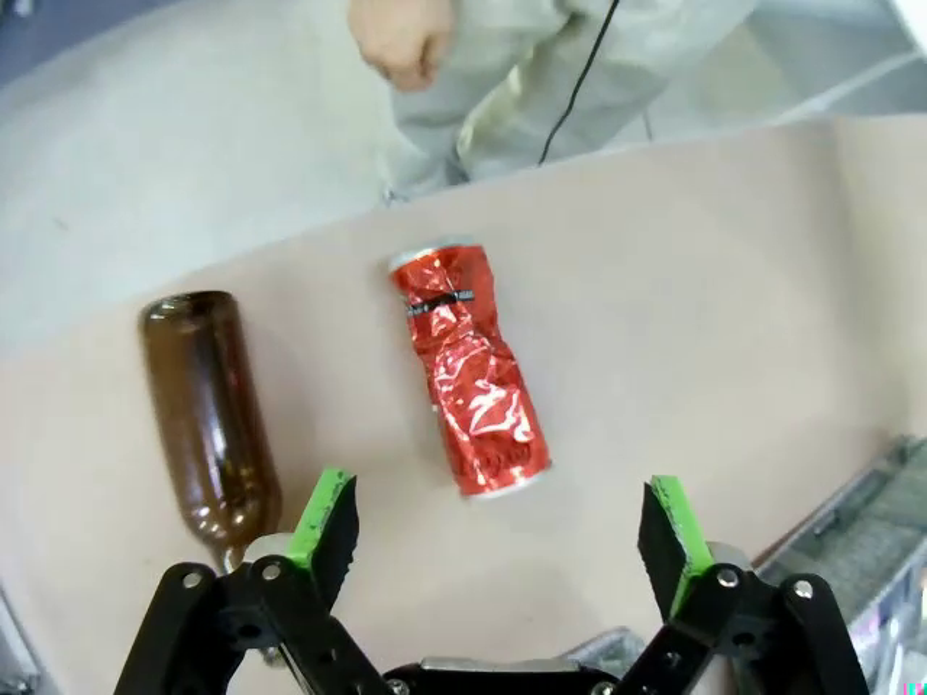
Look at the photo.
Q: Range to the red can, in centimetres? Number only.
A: 24.4
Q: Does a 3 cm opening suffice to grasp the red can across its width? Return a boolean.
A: false
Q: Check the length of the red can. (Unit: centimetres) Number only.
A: 11.9
